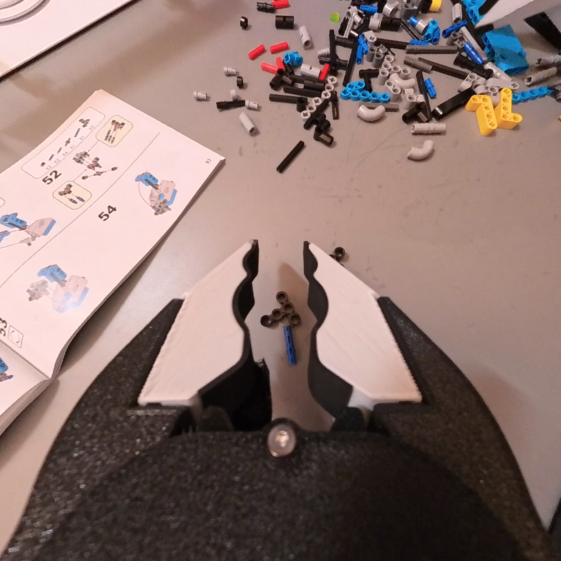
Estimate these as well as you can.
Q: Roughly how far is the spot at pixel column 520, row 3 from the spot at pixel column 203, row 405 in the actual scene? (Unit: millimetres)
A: Around 304 mm, point to point.
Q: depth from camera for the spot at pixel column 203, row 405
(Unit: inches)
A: Its depth is about 2.6 in.
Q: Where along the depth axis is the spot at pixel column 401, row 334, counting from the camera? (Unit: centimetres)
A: Approximately 8.0 cm.
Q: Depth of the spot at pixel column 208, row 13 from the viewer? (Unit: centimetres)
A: Somewhere near 23.0 cm.
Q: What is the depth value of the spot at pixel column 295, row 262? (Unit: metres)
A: Its depth is about 0.182 m.
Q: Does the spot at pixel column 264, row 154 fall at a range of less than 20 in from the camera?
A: Yes.
